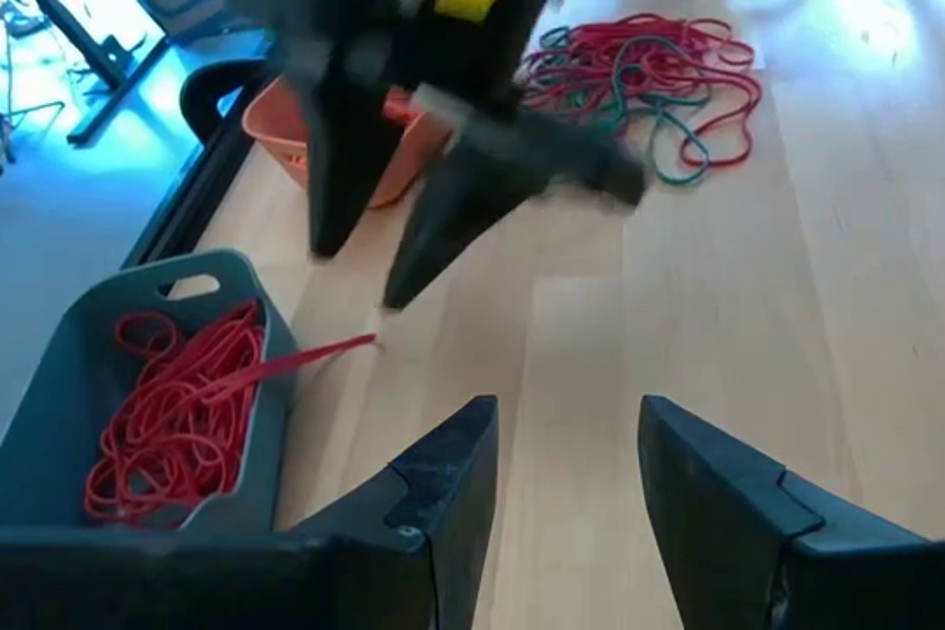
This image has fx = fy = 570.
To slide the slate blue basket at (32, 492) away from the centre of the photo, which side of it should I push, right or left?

right

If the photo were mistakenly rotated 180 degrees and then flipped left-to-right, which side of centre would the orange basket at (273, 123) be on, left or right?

left

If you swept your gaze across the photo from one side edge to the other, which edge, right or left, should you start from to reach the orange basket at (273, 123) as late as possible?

right

